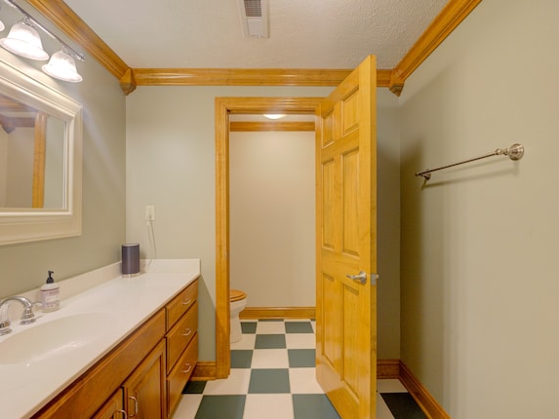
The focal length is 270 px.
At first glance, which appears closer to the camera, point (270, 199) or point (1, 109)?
point (1, 109)

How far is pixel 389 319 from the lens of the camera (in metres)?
2.13

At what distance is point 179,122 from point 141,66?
0.47 meters

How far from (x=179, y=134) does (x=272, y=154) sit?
1309mm

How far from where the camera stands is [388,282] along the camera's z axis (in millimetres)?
2127

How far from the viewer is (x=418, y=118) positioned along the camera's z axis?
6.05 feet

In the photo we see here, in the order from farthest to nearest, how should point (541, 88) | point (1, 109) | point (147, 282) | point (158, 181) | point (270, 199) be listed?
point (270, 199), point (158, 181), point (147, 282), point (1, 109), point (541, 88)

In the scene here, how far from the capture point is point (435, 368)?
1.61 metres

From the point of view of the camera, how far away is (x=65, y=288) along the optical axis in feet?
4.75

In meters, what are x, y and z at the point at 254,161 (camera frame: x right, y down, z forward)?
(-0.30, -0.58, 3.24)

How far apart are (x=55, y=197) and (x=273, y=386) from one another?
1827mm

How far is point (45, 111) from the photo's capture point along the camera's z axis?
135 centimetres

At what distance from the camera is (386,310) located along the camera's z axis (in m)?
2.13

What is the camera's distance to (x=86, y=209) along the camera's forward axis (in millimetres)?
1663

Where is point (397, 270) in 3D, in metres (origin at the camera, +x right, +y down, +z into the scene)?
(0.93, 0.48, 2.12)

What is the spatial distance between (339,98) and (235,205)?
1.93 meters

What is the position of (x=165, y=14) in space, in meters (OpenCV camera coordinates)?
(-0.62, -1.07, 1.49)

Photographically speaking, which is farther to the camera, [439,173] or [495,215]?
[439,173]

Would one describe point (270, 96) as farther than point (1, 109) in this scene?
Yes

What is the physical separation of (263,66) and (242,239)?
6.25ft

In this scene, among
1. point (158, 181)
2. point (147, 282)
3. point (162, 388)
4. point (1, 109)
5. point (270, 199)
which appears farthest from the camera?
point (270, 199)

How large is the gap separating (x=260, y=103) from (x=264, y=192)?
4.26ft

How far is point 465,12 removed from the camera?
134cm
